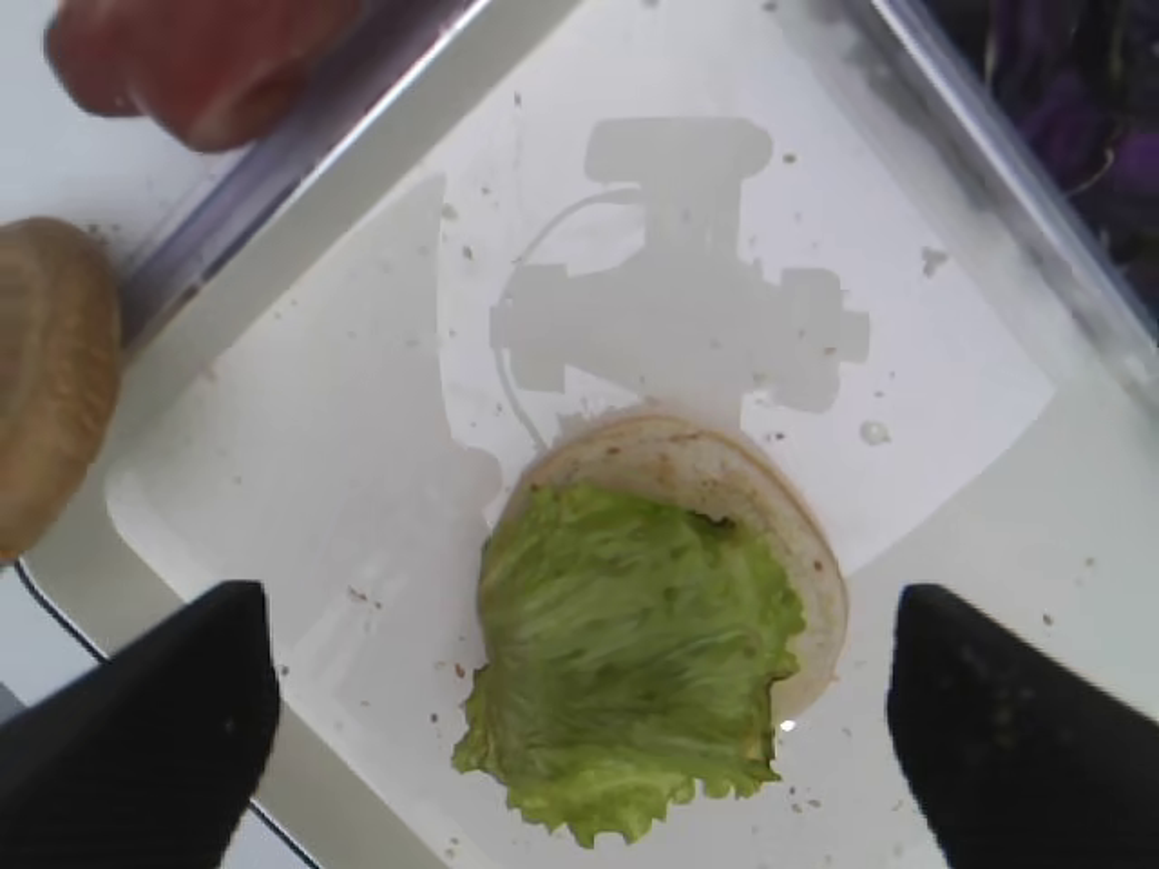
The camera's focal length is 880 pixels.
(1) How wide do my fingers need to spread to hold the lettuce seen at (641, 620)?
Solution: 0.064m
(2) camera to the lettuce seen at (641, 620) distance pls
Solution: 0.193m
